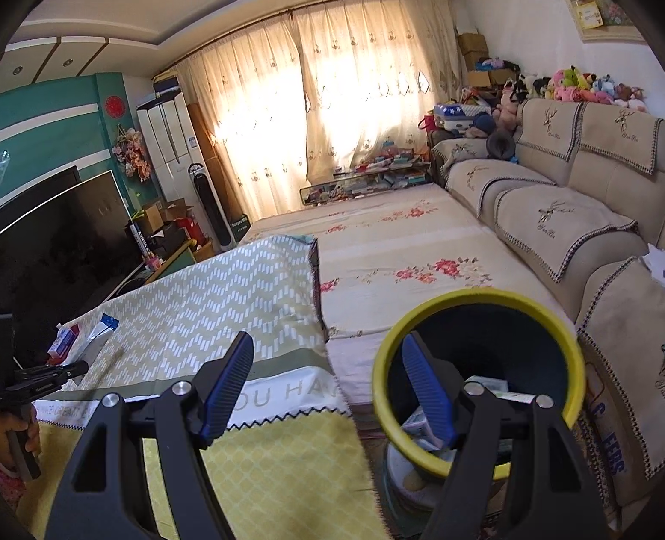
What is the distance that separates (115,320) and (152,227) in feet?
5.841

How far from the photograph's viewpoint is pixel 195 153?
2.157m

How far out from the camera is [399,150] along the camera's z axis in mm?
2401

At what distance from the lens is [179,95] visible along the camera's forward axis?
183.6 cm

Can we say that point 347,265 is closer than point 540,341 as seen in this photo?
No

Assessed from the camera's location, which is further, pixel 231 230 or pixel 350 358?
pixel 231 230

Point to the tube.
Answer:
(97,338)

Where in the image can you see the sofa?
(565, 212)

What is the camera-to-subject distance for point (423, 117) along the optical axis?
7.448ft

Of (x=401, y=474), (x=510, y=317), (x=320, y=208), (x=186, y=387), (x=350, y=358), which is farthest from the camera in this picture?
(x=320, y=208)

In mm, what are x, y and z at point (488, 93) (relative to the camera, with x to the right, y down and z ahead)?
(1407, -1583, 1649)

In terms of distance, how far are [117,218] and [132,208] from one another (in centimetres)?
39.9

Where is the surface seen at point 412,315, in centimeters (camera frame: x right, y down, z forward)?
(9.5, 5.4, 30.1)

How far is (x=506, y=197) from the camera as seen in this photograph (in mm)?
1055

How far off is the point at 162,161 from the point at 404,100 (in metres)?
2.477

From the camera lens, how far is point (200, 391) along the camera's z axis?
0.243ft

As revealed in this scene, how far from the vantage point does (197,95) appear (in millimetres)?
2141

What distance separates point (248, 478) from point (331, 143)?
2793 millimetres

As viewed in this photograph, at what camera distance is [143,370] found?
25.5cm
